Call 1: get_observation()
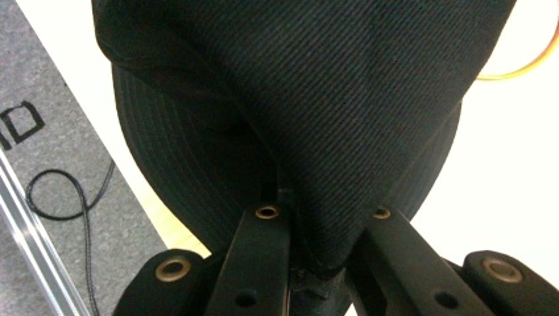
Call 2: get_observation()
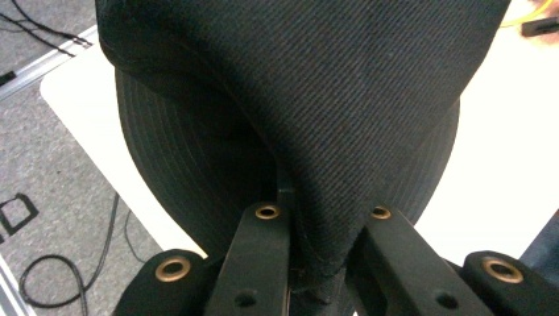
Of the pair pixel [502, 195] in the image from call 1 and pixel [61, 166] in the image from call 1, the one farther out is pixel [61, 166] in the image from call 1.
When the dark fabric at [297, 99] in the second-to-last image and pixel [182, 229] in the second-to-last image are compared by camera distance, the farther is pixel [182, 229] in the second-to-last image.
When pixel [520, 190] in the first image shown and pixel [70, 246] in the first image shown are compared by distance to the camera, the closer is pixel [520, 190] in the first image shown.
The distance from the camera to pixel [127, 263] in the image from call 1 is 35.1 inches.
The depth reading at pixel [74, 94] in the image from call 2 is 15.6 inches.
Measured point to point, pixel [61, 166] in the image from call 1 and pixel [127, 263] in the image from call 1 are 14.9 inches apart.
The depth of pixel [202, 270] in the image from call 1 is 2.4 inches.
